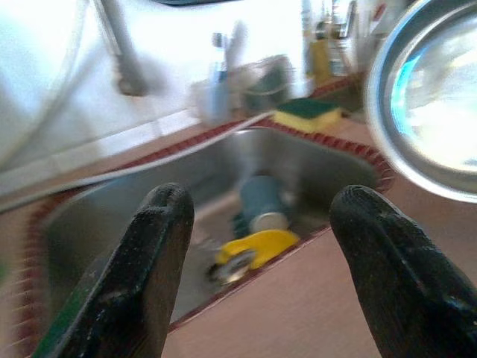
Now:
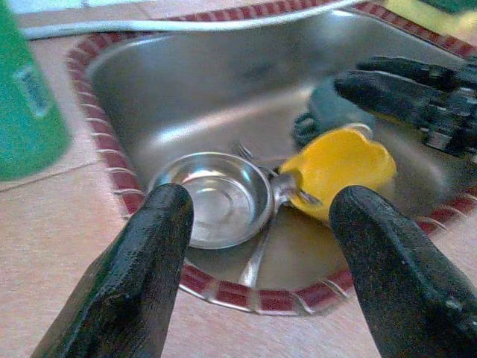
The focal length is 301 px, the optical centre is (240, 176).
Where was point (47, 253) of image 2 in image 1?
out of view
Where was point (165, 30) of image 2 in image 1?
[107, 179]
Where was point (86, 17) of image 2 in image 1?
[51, 184]
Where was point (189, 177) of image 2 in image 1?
hidden
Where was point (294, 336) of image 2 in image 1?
out of view
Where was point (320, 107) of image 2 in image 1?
[246, 204]
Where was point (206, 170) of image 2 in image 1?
hidden
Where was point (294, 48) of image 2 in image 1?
[218, 164]
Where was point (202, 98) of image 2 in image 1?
hidden
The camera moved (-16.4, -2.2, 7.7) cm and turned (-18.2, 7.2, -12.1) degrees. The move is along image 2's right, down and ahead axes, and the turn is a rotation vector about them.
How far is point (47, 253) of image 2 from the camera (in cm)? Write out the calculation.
Match in image 1: out of view, so can't triangulate
Depth ≈ 14.5 cm
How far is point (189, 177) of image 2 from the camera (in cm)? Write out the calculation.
Match in image 1: hidden, so can't triangulate
Depth ≈ 37.5 cm
